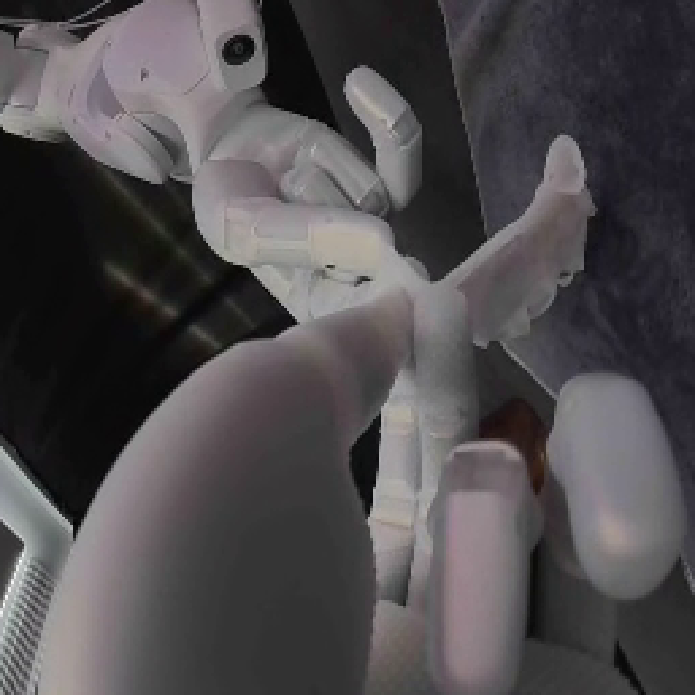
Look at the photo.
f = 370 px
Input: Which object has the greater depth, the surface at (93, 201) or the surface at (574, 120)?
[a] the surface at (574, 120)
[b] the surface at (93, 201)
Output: b
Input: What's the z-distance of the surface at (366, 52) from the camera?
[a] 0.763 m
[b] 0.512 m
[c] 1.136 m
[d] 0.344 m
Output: d
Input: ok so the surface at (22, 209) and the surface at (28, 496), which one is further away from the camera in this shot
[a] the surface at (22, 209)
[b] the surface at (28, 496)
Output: b
